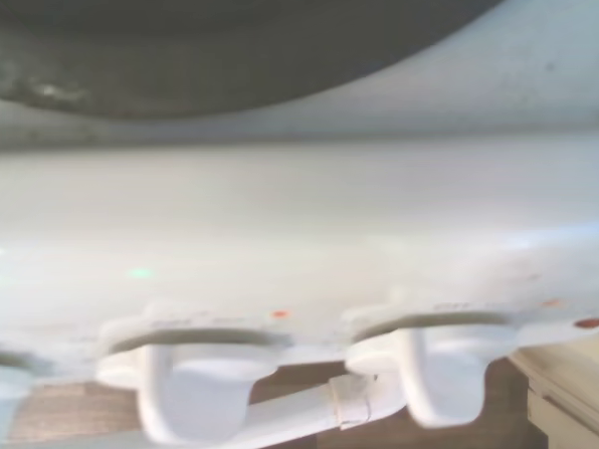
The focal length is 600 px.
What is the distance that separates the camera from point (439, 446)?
1.084 m

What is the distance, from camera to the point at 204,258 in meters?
0.116

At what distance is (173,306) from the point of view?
0.133 metres

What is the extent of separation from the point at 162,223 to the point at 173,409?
60 mm

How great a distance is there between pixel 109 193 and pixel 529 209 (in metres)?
0.079

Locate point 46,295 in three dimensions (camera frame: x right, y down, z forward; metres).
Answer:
(-0.050, 0.014, 0.121)

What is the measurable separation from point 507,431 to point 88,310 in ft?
3.625

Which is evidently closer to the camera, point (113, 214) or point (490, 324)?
point (113, 214)

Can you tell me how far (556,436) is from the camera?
0.986 m

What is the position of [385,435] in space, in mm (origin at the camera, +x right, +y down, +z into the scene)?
(153, 376, 1077)

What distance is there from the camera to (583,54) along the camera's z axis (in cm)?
12.5

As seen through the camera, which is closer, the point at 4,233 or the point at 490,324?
the point at 4,233

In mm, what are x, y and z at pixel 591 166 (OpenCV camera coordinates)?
(57, -11, 118)

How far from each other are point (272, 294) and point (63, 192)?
1.87 inches

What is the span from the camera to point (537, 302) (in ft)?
0.501

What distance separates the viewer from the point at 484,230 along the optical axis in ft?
0.385

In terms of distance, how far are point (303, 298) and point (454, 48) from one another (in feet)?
0.204

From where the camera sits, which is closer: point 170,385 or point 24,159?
point 24,159

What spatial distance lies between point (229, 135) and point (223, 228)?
0.79 inches

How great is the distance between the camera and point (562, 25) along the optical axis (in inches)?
4.88

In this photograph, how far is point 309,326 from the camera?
15.7 centimetres
